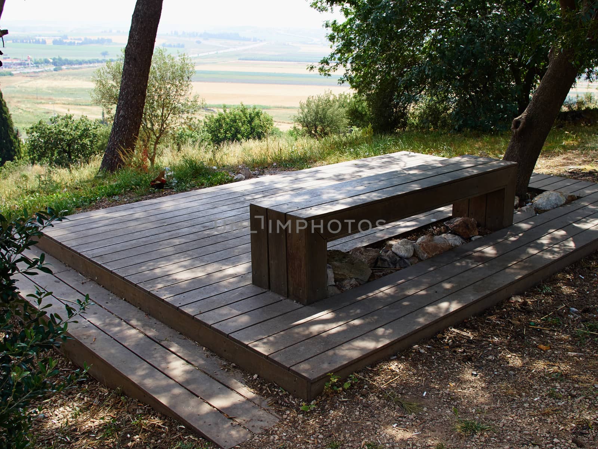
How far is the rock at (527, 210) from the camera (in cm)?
460.2
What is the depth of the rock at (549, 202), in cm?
478.9
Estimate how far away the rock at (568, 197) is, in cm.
500.0
